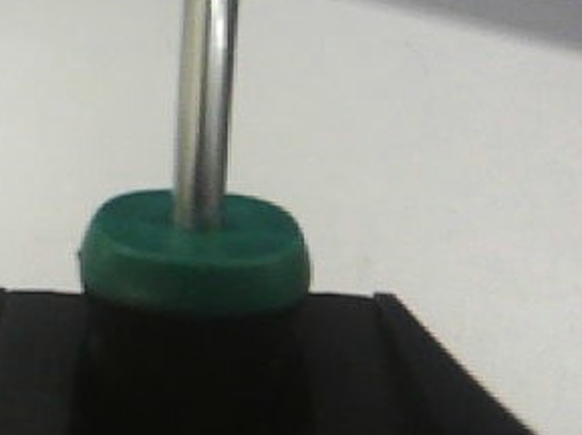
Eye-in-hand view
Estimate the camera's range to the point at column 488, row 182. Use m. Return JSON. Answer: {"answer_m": 0.510}
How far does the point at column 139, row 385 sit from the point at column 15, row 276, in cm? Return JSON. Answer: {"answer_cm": 38.2}
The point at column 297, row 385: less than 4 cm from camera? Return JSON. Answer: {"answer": false}
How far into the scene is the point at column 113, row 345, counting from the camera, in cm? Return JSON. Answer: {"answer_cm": 9.4}
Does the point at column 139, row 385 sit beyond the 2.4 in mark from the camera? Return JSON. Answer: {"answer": true}
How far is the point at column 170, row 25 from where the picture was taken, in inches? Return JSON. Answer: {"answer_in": 21.0}
